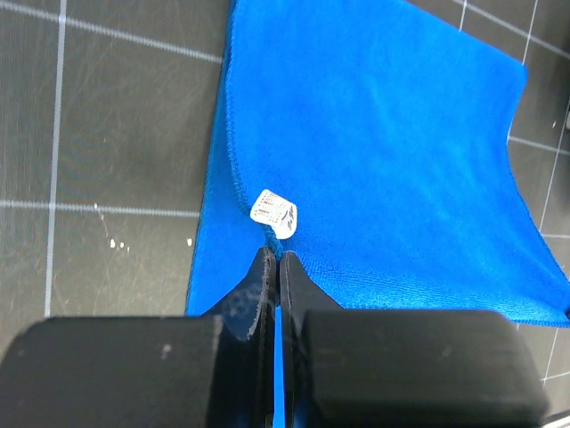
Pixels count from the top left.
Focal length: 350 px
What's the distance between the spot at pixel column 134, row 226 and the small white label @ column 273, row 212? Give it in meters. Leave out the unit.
0.124

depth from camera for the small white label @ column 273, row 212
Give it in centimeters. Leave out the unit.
15.7

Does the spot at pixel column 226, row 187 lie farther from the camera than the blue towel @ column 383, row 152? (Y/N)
N

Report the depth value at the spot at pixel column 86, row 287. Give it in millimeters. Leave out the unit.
228

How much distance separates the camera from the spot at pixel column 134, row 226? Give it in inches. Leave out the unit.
9.2

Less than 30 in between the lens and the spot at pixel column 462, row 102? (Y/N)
Y

